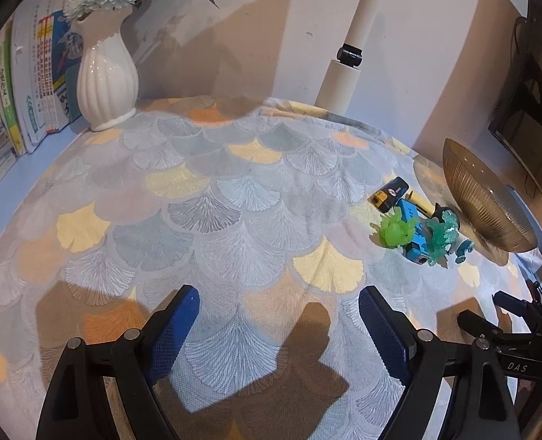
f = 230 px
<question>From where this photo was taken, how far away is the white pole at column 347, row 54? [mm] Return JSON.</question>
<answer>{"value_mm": 237}</answer>
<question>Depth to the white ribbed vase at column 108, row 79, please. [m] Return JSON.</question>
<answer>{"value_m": 0.182}</answer>
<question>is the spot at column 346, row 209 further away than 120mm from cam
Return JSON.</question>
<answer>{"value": true}</answer>
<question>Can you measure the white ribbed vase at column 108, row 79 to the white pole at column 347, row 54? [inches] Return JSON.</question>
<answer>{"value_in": 12.2}</answer>
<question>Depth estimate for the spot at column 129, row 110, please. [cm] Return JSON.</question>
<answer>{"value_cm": 24.2}</answer>
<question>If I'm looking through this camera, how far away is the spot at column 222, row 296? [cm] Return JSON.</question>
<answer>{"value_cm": 12.4}</answer>
